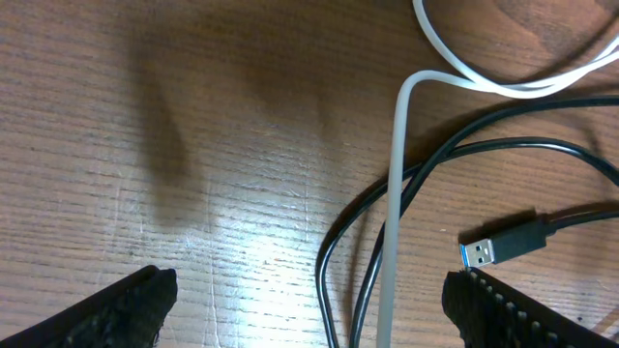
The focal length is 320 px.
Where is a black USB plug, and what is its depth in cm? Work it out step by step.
Location: (520, 240)
Edges: (462, 260), (554, 227)
Size in pixels = sqrt((554 - 462)**2 + (260 - 227)**2) = 98 px
Actual size ~ 4.6 cm
Depth = focal length * actual size / size in pixels = 320 * 4.6 / 98 = 15.0 cm
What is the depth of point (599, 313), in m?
0.179
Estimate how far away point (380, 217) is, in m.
0.138
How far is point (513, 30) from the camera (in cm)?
12.0
